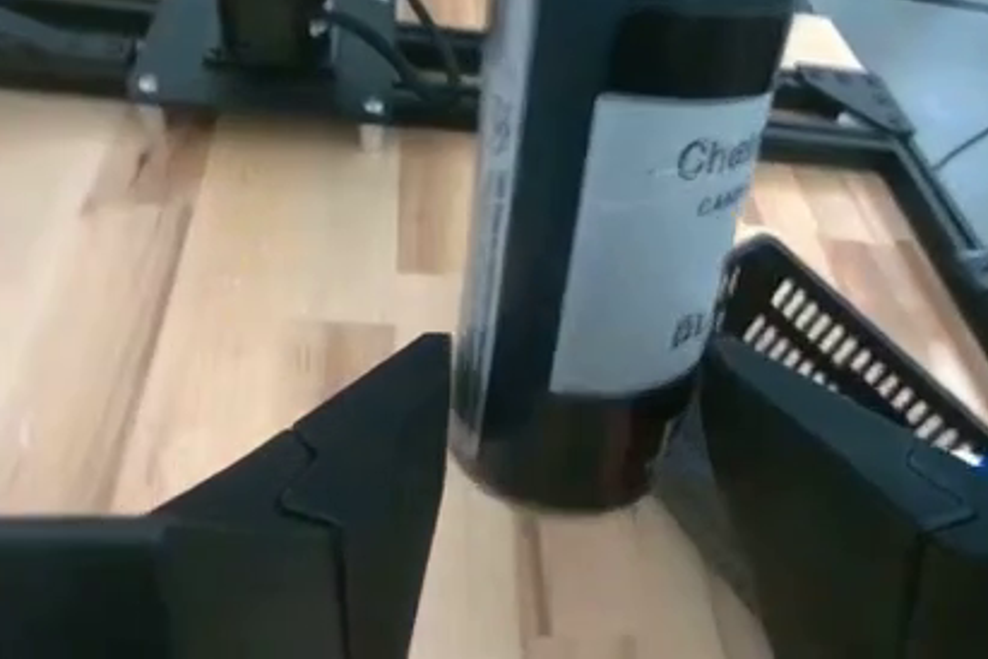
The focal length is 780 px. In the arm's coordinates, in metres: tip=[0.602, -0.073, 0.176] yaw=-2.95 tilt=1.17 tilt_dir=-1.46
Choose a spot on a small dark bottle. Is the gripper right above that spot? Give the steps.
Small dark bottle: at (585, 227)
Where the gripper would land: (594, 363)
Offset right in the picture ~ -0.010 m
Offset up in the picture ~ -0.007 m, after correcting for the viewing angle (in raw pixels, the point is above the landing spot)
Picture right, in the arm's axes = (cos(yaw), sin(yaw)) = (cos(-2.95), sin(-2.95)) = (-0.982, -0.190)
Picture up, in the arm's axes = (-sin(yaw), cos(yaw)) = (0.190, -0.982)
Move = offset right * picture right + offset up * picture up = -0.010 * (-0.982, -0.190) + (-0.007) * (0.190, -0.982) = (0.008, 0.009) m
Target = tip + move = (0.602, -0.073) + (0.008, 0.009) = (0.610, -0.064) m
Distance to move = sqrt(0.008**2 + 0.009**2) = 0.012 m
Lined up (within 0.02 m)? 0.012 < 0.02, so yes
